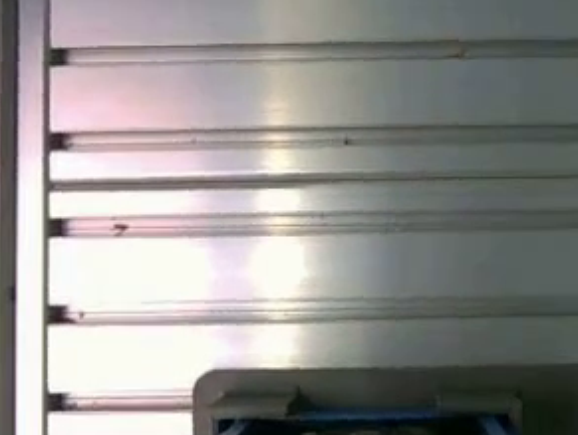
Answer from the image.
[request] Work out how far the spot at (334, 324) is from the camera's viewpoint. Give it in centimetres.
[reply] 35.8 centimeters.
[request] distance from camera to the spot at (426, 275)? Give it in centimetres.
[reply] That's 35.5 centimeters.
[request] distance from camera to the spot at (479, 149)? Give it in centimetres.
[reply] The depth is 35.5 centimeters.
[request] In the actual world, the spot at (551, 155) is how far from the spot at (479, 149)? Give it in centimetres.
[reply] 3.3 centimeters
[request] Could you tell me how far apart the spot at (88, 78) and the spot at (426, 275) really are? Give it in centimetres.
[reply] The distance is about 18.2 centimeters.
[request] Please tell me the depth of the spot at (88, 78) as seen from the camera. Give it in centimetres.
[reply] I'd estimate 38.3 centimeters.
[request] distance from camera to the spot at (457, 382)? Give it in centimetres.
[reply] About 34.6 centimeters.
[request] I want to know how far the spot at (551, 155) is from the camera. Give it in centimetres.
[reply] Maybe 35.1 centimeters.
